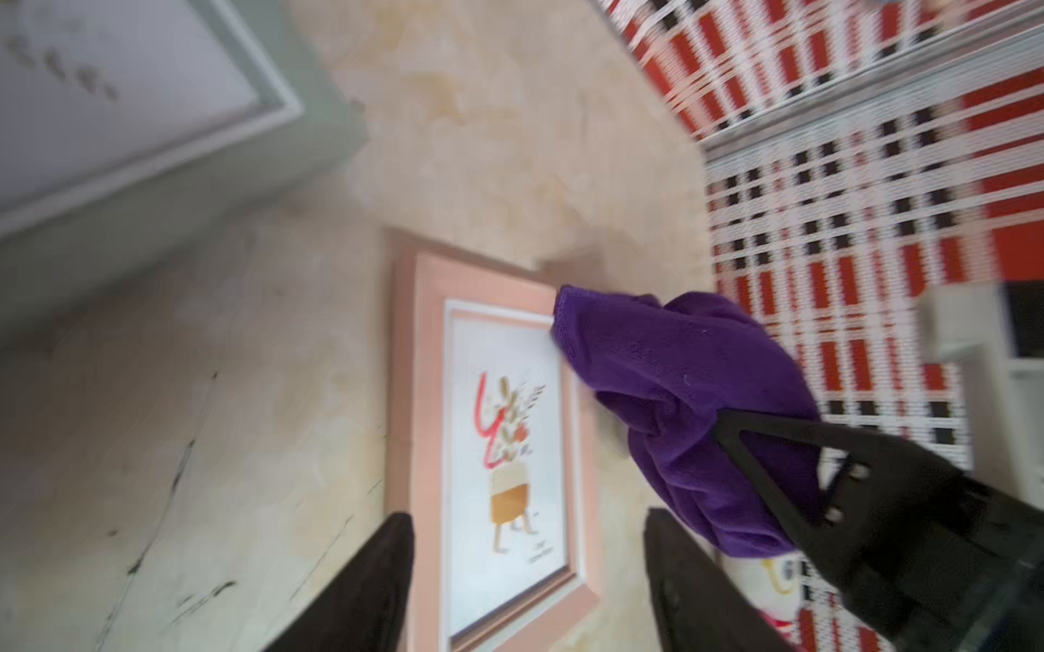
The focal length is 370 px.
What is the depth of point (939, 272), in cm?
48.0
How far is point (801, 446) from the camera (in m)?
0.19
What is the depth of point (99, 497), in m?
0.11
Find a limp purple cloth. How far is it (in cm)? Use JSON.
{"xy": [669, 363], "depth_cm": 21.3}
